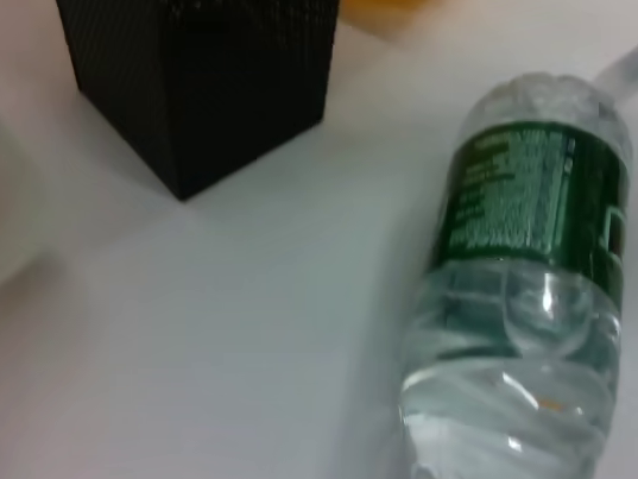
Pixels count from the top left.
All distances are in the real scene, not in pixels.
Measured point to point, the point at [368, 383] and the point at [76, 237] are 11.5 cm apart.
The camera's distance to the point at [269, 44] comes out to 24.0 cm.
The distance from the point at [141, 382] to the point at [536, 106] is 15.2 cm.
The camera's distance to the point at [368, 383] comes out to 23.8 cm.
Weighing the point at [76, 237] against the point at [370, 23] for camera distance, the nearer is the point at [76, 237].
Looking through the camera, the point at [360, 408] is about 23.3 cm away.
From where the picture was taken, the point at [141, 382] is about 23.2 cm away.
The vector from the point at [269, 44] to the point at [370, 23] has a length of 10.8 cm.
